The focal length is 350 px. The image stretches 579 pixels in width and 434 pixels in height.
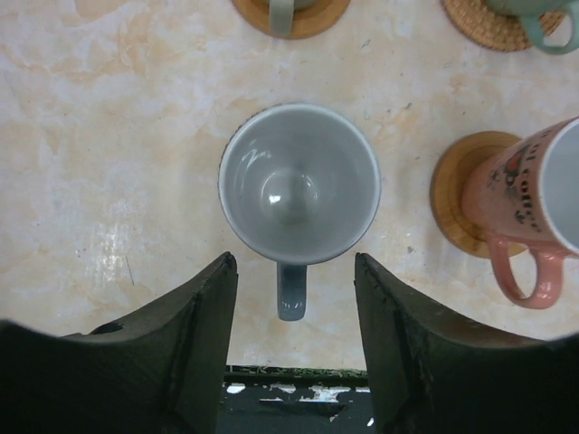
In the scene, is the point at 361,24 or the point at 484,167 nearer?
the point at 484,167

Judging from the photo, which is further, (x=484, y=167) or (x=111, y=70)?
(x=111, y=70)

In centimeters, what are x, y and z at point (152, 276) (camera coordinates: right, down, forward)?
(-9.5, 3.9, 23.5)

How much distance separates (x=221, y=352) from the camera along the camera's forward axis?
0.12 meters

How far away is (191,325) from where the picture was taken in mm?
84

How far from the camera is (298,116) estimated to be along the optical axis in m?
0.15

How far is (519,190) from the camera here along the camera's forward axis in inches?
6.64

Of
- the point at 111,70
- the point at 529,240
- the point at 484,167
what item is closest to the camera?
the point at 529,240

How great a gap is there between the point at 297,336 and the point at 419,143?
160 mm

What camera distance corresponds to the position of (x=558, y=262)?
0.17m

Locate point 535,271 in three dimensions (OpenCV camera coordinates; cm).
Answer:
(17.4, 3.9, 25.2)

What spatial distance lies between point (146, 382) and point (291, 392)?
0.20 metres

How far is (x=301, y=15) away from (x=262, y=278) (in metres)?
0.18

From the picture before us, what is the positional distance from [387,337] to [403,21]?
242mm

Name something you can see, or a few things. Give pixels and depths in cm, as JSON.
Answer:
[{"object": "pink cup", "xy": [533, 203], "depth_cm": 16.1}, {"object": "grey cup", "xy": [299, 182], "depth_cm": 23.3}, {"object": "brown coaster", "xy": [460, 206], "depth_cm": 24.3}]

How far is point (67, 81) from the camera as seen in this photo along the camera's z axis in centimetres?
23.6

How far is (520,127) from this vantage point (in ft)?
0.84

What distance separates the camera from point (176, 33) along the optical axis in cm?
24.2
